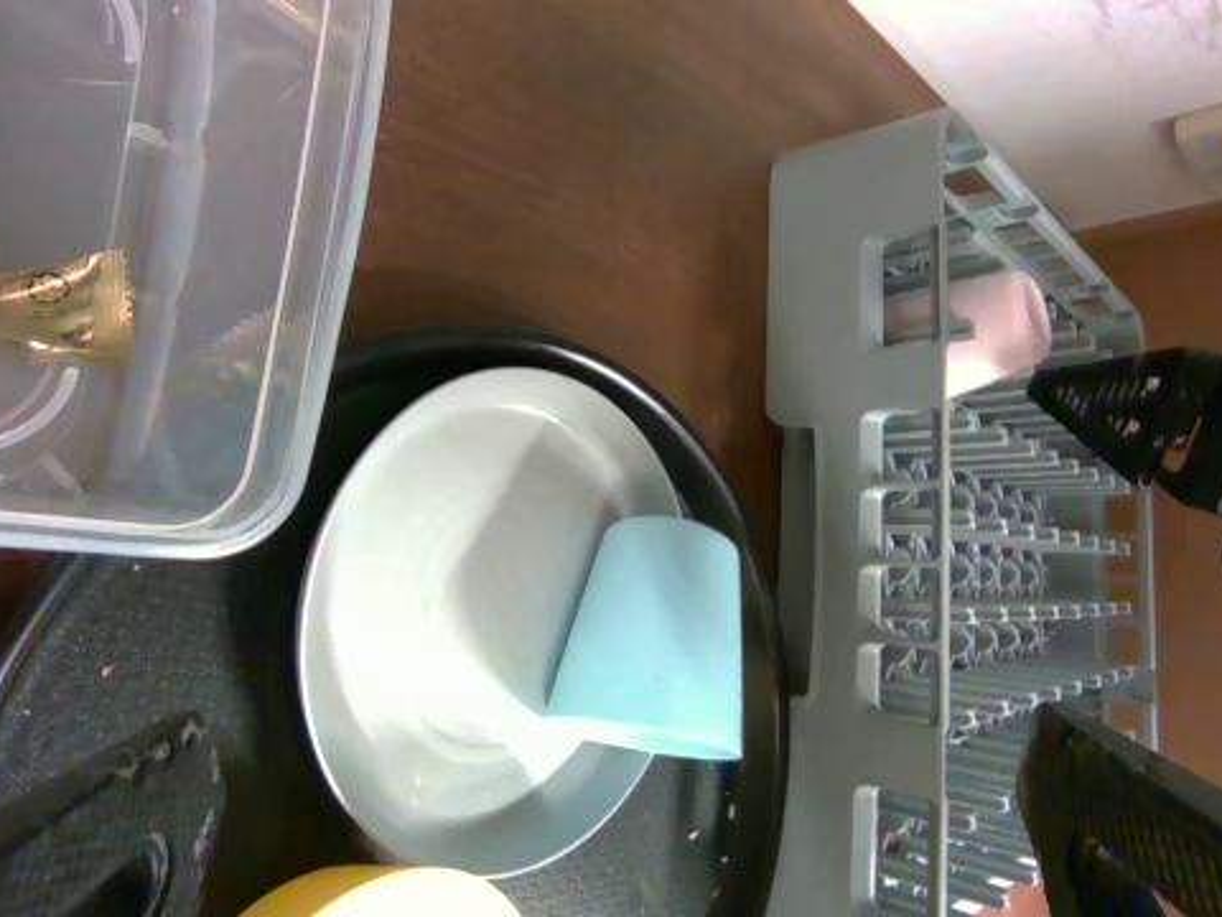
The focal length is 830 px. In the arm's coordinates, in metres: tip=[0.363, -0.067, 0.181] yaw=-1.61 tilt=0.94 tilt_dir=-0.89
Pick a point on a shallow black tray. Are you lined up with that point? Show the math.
Shallow black tray: at (151, 638)
Spot straight below the gripper: (120, 626)
Offset right in the picture ≈ 0.008 m
Offset up in the picture ≈ -0.004 m
Picture right, in the arm's axes = (cos(yaw), sin(yaw)) = (cos(-1.61), sin(-1.61)) = (-0.039, -0.999)
Picture up, in the arm's axes = (-sin(yaw), cos(yaw)) = (0.999, -0.039)
Move = offset right × picture right + offset up × picture up = 0.008 × (-0.039, -0.999) + (-0.004) × (0.999, -0.039) = (-0.004, -0.008) m
Target = tip + move = (0.363, -0.067) + (-0.004, -0.008) = (0.359, -0.075) m
Length of the move = √((-0.004)² + (-0.008)²) = 0.009 m
Lined up (within 0.02 m)? 0.009 < 0.02, so yes
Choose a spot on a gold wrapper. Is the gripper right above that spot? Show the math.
Gold wrapper: at (54, 309)
Spot straight below the gripper: (120, 626)
Offset right in the picture ≈ -0.029 m
Offset up in the picture ≈ 0.078 m
Picture right, in the arm's axes = (cos(yaw), sin(yaw)) = (cos(-1.61), sin(-1.61)) = (-0.039, -0.999)
Picture up, in the arm's axes = (-sin(yaw), cos(yaw)) = (0.999, -0.039)
Move = offset right × picture right + offset up × picture up = -0.029 × (-0.039, -0.999) + 0.078 × (0.999, -0.039) = (0.079, 0.026) m
Target = tip + move = (0.363, -0.067) + (0.079, 0.026) = (0.442, -0.041) m
Length of the move = √(0.079² + 0.026²) = 0.083 m
Lined up (within 0.02 m)? 0.083 ≥ 0.02, so no
